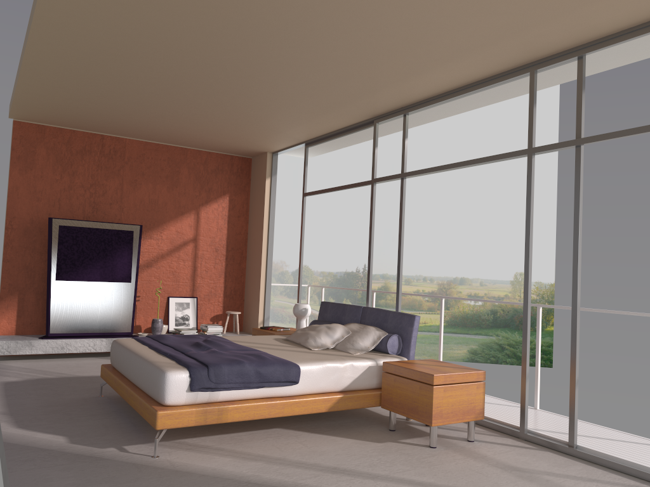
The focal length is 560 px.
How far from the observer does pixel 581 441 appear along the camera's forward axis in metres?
4.39

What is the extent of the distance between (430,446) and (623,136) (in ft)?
8.85

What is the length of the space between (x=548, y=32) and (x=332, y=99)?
96.1 inches

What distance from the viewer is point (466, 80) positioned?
529 centimetres

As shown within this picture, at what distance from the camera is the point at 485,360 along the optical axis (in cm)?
2456

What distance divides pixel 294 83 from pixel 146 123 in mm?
2807

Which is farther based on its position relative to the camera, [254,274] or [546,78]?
[254,274]

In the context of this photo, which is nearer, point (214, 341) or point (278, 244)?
point (214, 341)

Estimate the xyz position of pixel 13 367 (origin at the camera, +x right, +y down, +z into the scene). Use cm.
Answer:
(-369, 147, 668)

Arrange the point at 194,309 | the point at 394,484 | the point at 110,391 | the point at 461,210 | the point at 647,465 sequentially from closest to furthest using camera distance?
the point at 394,484 → the point at 647,465 → the point at 110,391 → the point at 194,309 → the point at 461,210

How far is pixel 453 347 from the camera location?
24.8 meters

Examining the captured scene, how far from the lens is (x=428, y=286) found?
82.2 ft

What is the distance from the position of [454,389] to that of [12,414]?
3.61 meters

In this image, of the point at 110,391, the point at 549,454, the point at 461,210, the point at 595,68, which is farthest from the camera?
the point at 461,210

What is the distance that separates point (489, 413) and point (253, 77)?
3.88 metres

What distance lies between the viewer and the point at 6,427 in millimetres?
4310

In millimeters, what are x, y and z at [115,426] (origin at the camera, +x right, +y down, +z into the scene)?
(-1663, 1451, 4461)

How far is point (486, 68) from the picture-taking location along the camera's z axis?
16.3 ft

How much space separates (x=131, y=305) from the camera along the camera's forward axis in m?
7.86

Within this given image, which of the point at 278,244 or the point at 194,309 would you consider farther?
the point at 278,244

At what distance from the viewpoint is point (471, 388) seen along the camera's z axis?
4.44m

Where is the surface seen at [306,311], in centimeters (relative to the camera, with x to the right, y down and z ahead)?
(-22, 82, 673)

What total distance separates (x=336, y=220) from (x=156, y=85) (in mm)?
20049
